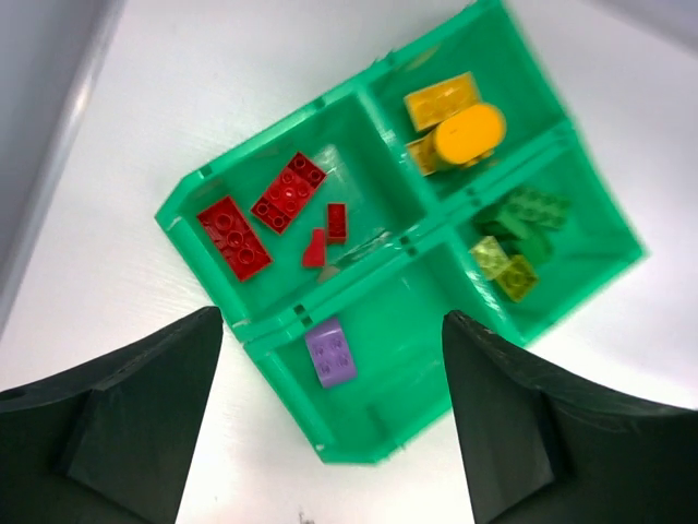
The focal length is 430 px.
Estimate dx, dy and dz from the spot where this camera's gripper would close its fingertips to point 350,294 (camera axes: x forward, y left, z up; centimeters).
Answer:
(14.9, -1.0, -0.1)

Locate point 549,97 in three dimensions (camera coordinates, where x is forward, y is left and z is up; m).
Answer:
(0.360, -0.174, 0.146)

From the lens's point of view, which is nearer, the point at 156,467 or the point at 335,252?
the point at 156,467

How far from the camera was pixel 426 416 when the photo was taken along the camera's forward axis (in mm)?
309

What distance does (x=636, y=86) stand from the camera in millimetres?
432

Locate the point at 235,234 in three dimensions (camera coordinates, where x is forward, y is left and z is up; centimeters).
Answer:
(34.4, 8.9, 2.8)

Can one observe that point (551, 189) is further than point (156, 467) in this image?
Yes

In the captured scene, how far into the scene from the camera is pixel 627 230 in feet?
1.201

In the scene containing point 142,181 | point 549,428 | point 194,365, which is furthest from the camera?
point 142,181

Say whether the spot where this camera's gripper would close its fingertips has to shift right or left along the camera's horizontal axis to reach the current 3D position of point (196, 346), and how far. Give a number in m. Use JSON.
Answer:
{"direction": "left", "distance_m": 0.038}

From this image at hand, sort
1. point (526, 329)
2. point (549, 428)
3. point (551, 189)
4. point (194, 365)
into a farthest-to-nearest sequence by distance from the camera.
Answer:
1. point (551, 189)
2. point (526, 329)
3. point (194, 365)
4. point (549, 428)

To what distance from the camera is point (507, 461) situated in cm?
8.8

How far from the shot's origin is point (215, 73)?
1.185ft

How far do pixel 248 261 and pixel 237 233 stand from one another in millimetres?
25

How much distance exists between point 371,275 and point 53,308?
0.849 feet

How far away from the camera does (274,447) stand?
1.220ft

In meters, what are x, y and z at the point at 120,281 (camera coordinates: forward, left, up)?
(0.350, 0.185, -0.010)

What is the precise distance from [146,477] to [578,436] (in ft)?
0.291

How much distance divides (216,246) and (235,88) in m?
0.139

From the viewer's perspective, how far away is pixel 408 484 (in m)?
0.393

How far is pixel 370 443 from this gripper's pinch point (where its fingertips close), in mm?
205

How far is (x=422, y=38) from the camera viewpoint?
12.12 inches

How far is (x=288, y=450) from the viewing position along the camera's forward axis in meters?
0.374

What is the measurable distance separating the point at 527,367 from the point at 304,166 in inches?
11.34

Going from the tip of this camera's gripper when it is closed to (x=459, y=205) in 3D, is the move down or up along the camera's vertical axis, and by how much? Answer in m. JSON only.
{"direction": "up", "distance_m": 0.063}

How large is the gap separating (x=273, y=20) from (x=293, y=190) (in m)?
0.156

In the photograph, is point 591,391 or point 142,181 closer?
point 591,391
